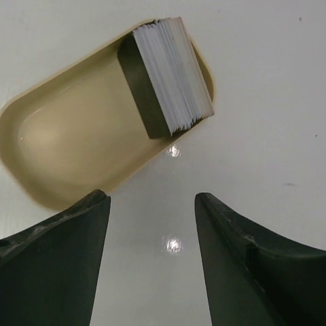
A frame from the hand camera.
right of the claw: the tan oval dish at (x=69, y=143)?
no
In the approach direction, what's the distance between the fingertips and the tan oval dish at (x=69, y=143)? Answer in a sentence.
The tan oval dish at (x=69, y=143) is 9.0 cm ahead.
